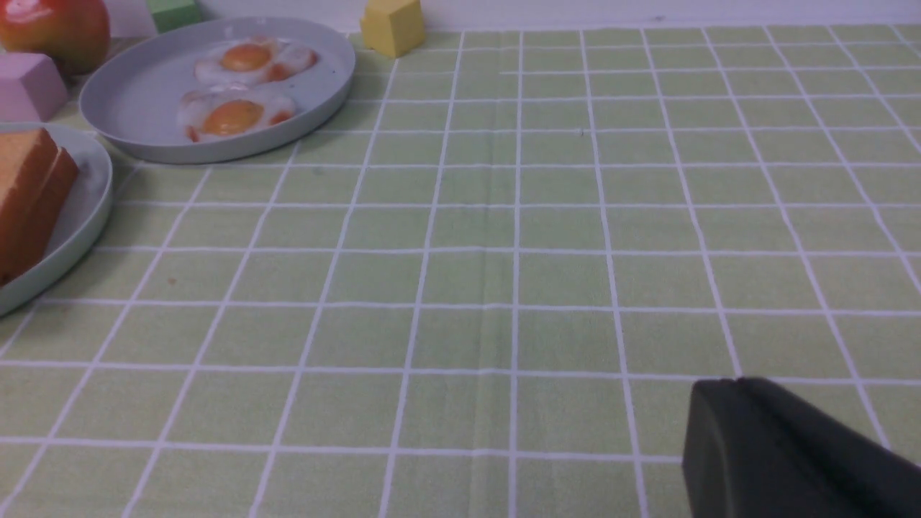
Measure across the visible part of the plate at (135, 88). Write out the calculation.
Actual size ≈ 18.2 cm
Opposite edges: (88, 121), (355, 58)
Size in the image = √((355 - 88)² + (121 - 58)²) = 274 px
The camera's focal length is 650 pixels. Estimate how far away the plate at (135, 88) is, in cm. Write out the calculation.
Depth = focal length × actual size / size in the image = 650 × 18.2 / 274 = 43.2 cm
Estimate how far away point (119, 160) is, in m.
0.418
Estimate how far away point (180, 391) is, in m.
0.285
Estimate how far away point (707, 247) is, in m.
0.337
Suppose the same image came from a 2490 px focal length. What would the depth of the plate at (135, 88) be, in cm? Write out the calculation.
Depth = focal length × actual size / size in the image = 2490 × 18.2 / 274 = 165.4 cm
